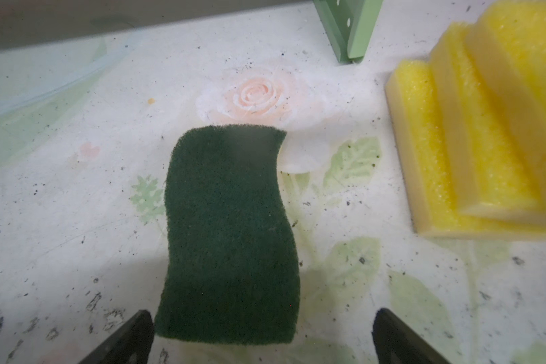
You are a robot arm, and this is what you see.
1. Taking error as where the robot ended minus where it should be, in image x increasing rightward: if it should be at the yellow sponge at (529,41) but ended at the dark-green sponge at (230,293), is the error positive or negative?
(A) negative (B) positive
A
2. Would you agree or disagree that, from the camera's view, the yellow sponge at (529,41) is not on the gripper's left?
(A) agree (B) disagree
A
